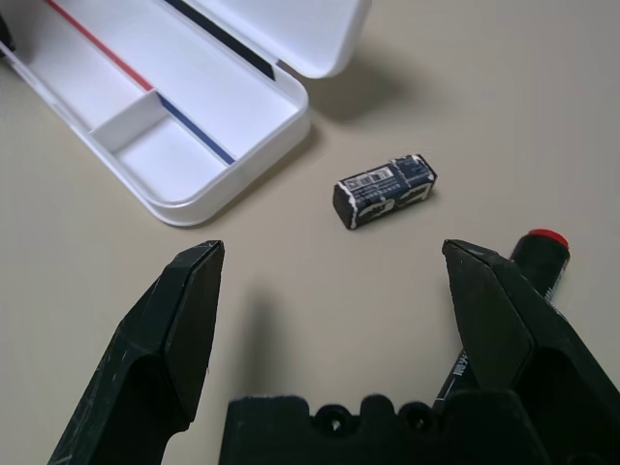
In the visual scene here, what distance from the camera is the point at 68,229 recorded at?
0.516 ft

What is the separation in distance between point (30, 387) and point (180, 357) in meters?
0.082

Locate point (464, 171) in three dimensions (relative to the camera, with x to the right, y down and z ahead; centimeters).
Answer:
(7.5, -2.8, 17.8)

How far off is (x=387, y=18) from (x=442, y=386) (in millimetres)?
216

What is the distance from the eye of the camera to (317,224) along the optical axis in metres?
0.162

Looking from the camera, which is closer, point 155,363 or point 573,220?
point 155,363

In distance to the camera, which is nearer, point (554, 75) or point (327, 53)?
point (327, 53)

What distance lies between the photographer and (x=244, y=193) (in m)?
0.170

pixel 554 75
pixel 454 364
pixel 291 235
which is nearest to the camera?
pixel 454 364

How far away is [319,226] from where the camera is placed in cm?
16.2

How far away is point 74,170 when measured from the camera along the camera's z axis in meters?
0.173

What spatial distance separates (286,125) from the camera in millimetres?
169

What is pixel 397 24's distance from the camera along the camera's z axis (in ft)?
0.774

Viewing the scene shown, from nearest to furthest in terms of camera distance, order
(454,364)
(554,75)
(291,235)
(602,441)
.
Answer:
(602,441), (454,364), (291,235), (554,75)

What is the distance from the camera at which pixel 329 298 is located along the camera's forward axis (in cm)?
14.5

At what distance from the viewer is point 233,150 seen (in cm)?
17.6

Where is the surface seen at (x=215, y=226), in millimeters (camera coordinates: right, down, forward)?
(-37, -2, 161)

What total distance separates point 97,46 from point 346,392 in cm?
22.0

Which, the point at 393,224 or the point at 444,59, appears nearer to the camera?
the point at 393,224

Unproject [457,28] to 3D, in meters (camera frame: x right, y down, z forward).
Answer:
(0.094, -0.125, 0.234)

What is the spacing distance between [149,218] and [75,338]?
0.175 feet

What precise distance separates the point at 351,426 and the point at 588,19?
0.296m

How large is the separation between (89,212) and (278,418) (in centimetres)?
13.9
